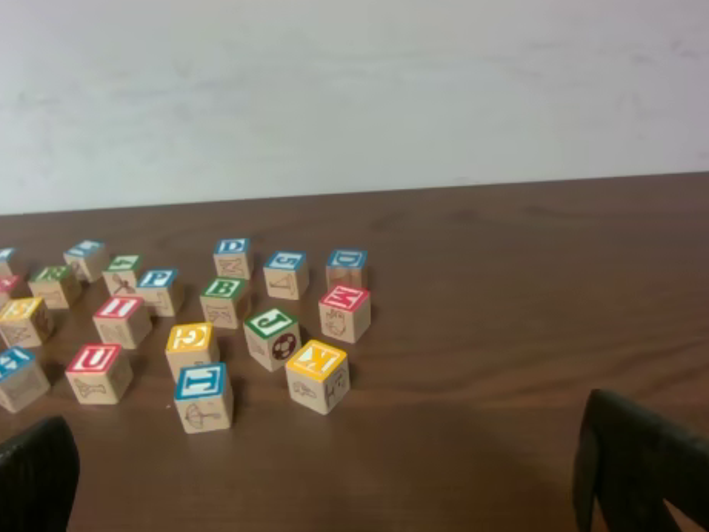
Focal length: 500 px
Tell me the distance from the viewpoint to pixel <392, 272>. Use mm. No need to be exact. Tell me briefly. Pixel <392, 272> appears at a camera distance of 461 mm.
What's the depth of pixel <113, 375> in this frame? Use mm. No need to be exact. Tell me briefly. The distance from the camera to pixel <113, 375> is 329 mm.
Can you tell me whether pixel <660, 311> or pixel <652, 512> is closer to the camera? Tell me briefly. Of pixel <660, 311> and pixel <652, 512>, the lower depth value goes to pixel <652, 512>.
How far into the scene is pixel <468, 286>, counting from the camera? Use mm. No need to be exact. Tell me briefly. The range from the camera to pixel <468, 286> is 435 mm.
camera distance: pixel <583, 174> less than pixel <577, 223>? No
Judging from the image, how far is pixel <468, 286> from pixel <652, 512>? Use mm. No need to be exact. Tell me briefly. A straight line from pixel <468, 286> to pixel <652, 512> would be 358 mm long.
